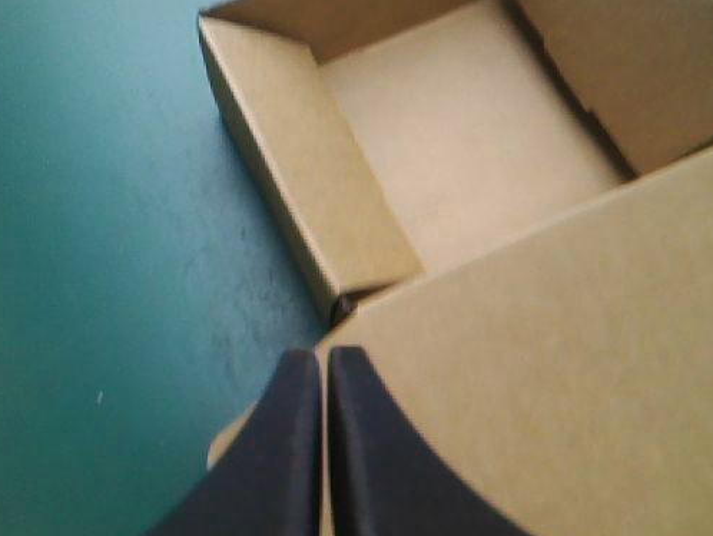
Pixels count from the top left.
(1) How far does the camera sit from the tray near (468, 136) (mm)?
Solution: 497
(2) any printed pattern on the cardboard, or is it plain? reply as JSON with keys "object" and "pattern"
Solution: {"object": "cardboard", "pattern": "plain"}
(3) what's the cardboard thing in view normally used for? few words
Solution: packing, storing or shipping items
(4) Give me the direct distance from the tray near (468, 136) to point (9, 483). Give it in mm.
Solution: 363
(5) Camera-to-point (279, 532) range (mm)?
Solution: 69
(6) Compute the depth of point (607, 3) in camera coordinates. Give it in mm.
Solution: 438
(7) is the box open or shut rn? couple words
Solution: open
